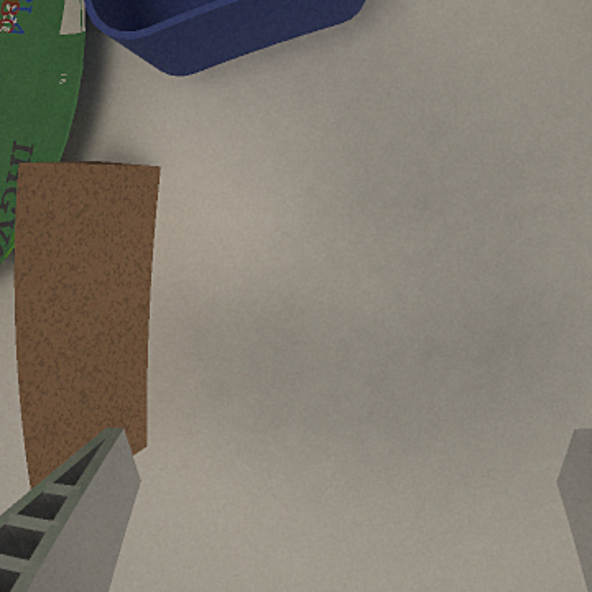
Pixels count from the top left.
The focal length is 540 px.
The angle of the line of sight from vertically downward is 14°.
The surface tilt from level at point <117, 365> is 67°.
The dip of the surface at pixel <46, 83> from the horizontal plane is 28°.
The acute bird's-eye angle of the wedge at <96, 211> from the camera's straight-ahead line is 8°.
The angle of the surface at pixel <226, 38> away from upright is 0°.
